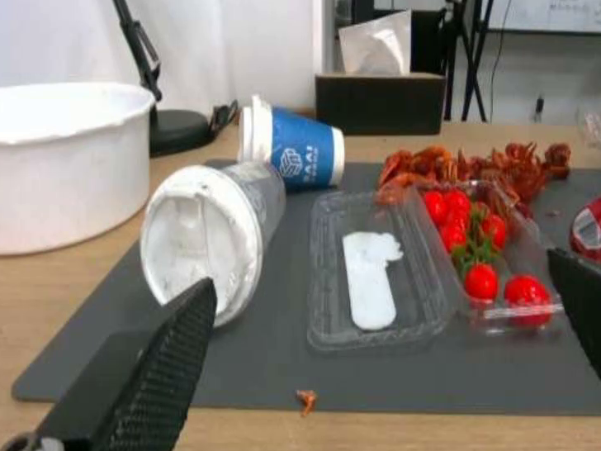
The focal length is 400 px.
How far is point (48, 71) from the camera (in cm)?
78.1
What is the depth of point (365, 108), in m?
0.705
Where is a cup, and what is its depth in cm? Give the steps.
Pixel: (210, 224)
Opposite edges: (146, 210), (263, 253)
Size in the image = sqrt((263 - 146)^2 + (253 - 210)^2) = 125 px
True size ≈ 8.3 cm
Depth = focal length * true size / size in the image = 400 * 8.3 / 125 = 26.6 cm
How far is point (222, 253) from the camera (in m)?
0.281
